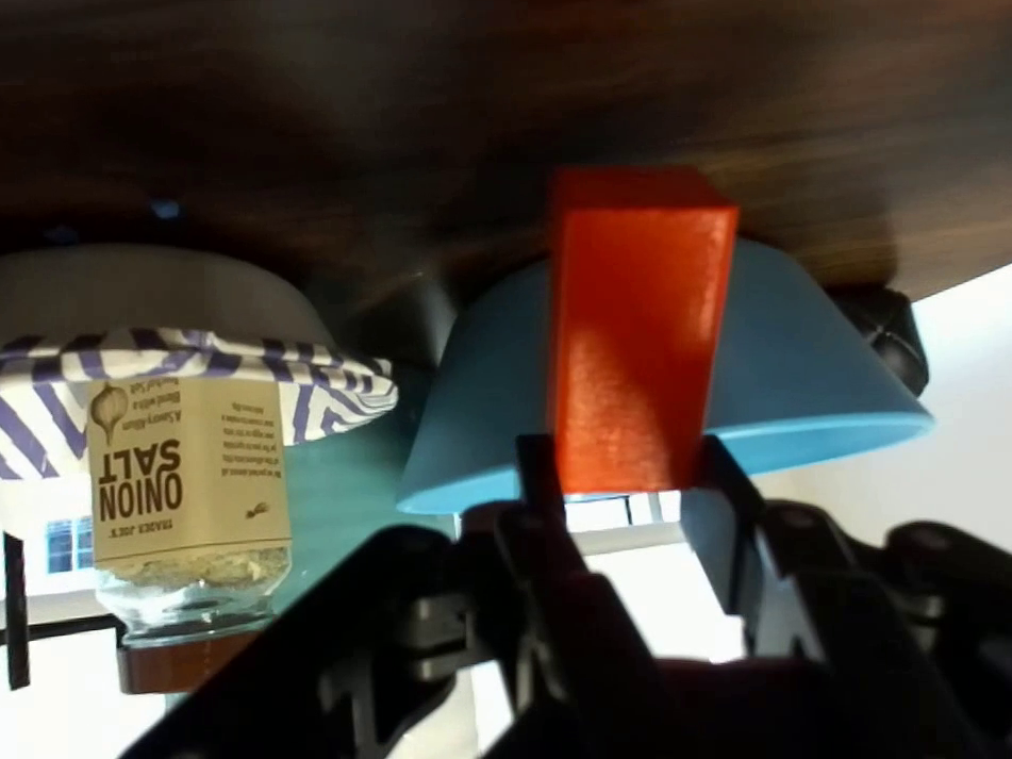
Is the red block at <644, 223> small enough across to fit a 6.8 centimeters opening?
yes
